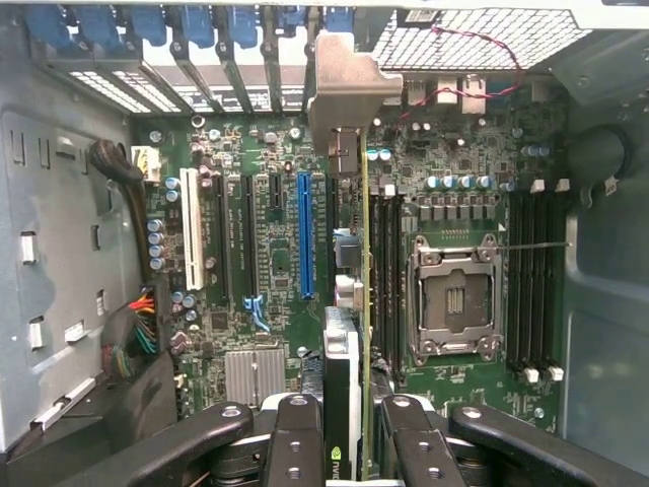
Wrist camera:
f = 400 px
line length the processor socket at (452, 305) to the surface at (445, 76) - 168 mm
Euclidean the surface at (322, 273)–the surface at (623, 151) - 218 mm
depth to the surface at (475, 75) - 269 mm
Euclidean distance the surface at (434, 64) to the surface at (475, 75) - 37 mm
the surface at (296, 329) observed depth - 307 mm
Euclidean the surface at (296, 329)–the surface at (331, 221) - 86 mm
